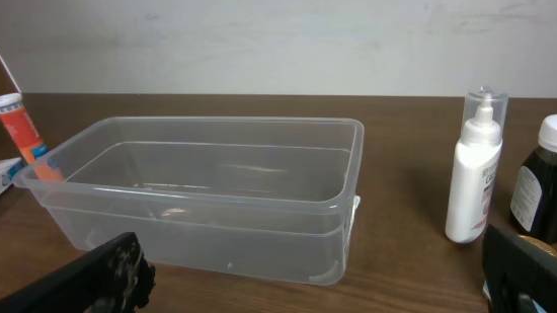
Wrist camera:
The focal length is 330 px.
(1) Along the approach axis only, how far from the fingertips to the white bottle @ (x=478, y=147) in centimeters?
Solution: 15.5
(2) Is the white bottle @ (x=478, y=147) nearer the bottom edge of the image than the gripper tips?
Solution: no
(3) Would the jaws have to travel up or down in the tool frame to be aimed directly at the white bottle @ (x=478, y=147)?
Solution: down
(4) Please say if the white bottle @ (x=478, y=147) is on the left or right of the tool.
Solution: right
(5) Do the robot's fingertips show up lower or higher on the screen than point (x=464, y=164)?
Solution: lower
